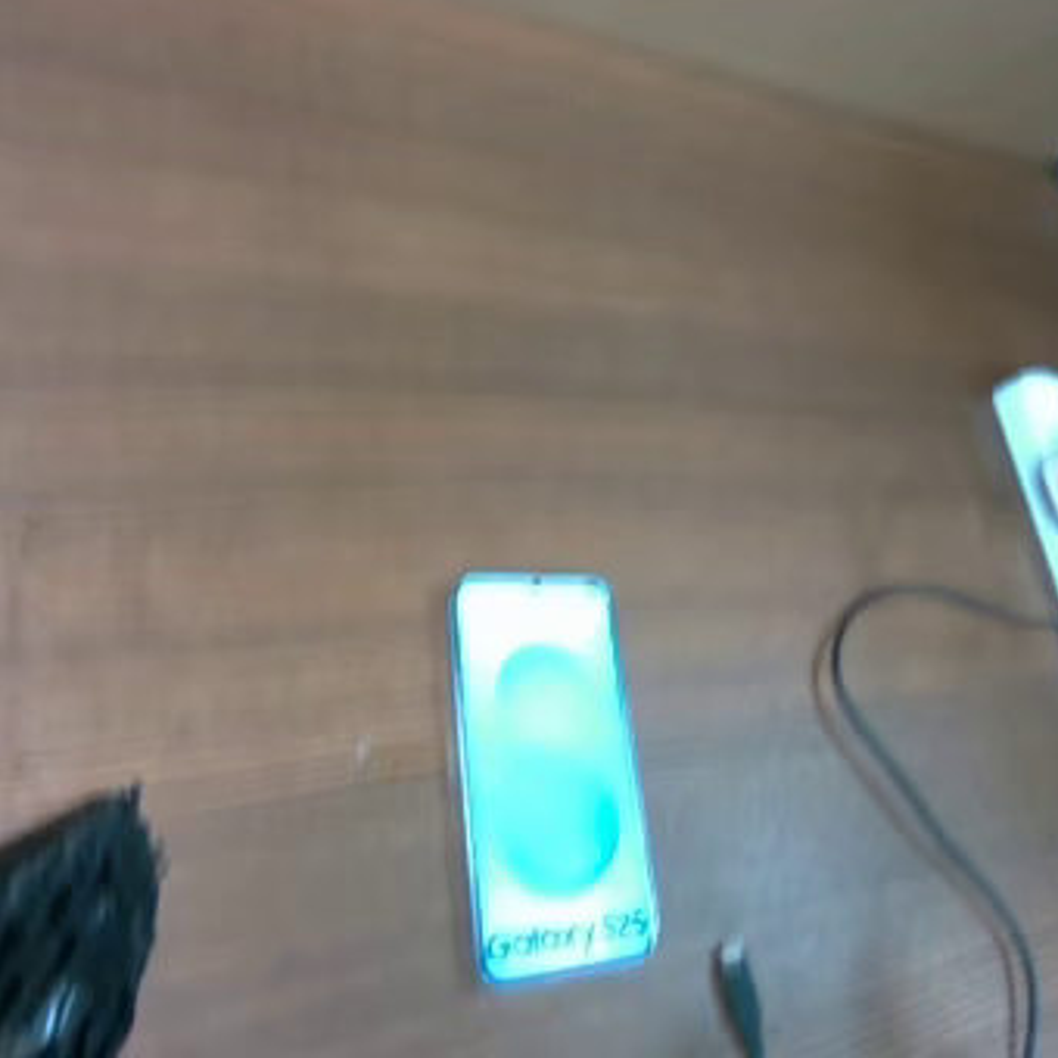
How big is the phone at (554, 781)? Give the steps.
Real size ~ 14.6 cm
Opposite edges: (538, 578), (569, 968)
Size in the image = sqrt((569 - 538)**2 + (968 - 578)**2) = 391 px
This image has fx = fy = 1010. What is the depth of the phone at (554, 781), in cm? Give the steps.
Depth = focal length * real size / size in the image = 1010 * 14.6 / 391 = 37.7 cm
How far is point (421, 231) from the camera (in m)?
0.459
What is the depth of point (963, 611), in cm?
55.1
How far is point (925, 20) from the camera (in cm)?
62.3
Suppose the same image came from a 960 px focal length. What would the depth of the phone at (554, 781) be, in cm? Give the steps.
Depth = focal length * real size / size in the image = 960 * 14.6 / 391 = 35.8 cm
